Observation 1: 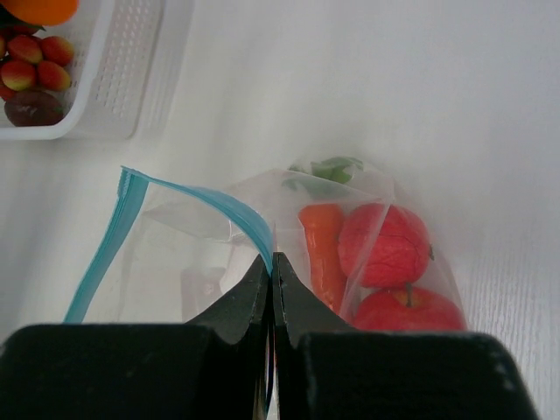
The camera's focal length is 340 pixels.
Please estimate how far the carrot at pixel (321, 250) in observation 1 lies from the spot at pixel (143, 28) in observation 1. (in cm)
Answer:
Roughly 34.8 cm in a straight line.
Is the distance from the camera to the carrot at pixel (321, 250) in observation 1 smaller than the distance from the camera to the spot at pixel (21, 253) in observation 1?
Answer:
yes
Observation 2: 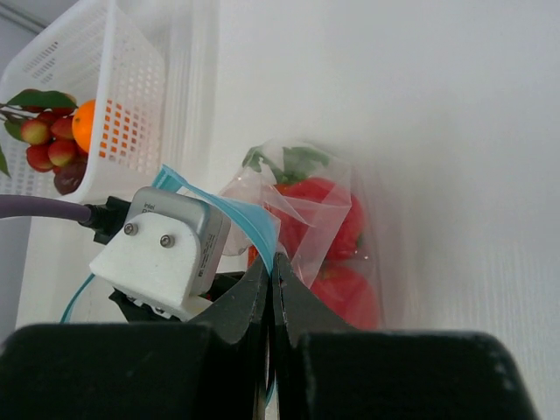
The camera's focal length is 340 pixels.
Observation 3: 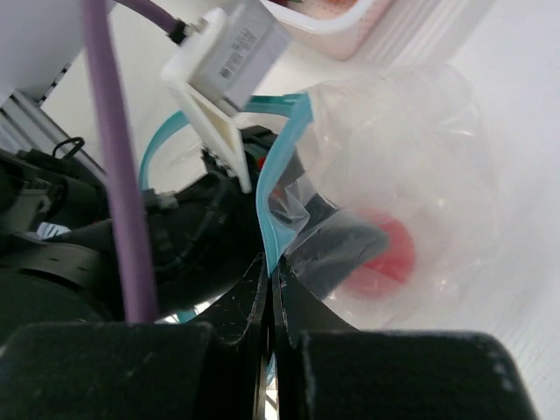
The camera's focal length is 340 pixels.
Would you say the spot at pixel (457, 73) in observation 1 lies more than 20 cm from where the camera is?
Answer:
yes
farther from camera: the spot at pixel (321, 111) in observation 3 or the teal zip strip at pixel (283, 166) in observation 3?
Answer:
The spot at pixel (321, 111) in observation 3 is deeper.
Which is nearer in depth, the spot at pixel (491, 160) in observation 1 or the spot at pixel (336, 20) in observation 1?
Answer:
The closer one is the spot at pixel (491, 160) in observation 1.
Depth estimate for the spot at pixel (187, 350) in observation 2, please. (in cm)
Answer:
I'd say 3.2 cm.
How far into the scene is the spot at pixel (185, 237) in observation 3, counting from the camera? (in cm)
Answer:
Estimated at 15.1 cm.
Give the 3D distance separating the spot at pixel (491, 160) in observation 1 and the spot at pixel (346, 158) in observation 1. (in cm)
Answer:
Around 12.1 cm, point to point.
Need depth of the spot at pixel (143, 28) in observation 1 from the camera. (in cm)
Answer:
That's 41.1 cm.
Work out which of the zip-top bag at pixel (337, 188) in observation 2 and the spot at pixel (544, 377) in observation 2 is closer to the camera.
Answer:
The spot at pixel (544, 377) in observation 2 is closer.
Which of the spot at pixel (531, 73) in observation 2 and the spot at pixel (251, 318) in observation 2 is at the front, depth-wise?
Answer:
The spot at pixel (251, 318) in observation 2, it seems.
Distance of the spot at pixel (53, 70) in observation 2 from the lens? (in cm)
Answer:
Around 55.4 cm.
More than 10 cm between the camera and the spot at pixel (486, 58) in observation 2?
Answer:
yes
